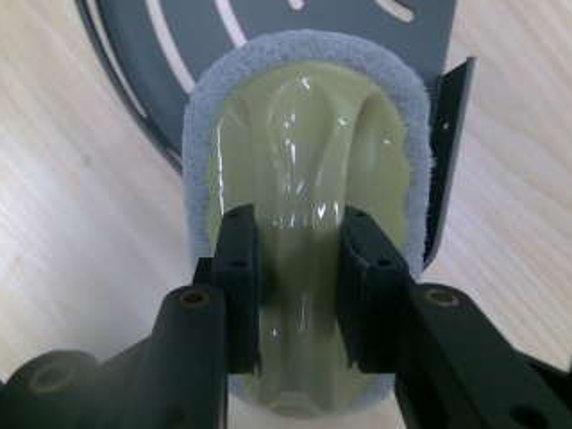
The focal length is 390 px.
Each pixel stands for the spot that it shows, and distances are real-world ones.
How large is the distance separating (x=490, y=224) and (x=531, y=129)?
6.1cm

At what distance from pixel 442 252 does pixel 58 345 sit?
261 millimetres

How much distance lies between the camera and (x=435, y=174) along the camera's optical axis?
220 mm

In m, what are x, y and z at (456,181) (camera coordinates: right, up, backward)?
(0.104, 0.020, -0.245)

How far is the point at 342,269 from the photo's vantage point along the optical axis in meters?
0.09

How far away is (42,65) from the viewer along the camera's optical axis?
231 mm

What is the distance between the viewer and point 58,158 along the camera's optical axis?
0.782 feet

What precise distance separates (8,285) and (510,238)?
1.072 ft

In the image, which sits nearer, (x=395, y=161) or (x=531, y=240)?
(x=395, y=161)

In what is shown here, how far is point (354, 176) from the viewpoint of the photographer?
4.74 inches

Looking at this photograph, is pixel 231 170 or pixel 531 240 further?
pixel 531 240

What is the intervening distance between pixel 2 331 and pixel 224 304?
0.865 feet

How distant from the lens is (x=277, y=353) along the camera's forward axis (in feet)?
0.32

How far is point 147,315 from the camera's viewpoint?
0.828 feet

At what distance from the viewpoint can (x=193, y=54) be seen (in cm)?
23.2

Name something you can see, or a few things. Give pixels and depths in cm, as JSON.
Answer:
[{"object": "scrubber", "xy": [301, 142], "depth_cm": 9.4}, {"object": "shelf", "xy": [176, 45], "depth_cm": 23.1}]

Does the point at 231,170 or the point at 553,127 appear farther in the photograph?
the point at 553,127

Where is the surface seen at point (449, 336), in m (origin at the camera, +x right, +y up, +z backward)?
(0.025, -0.019, -0.062)
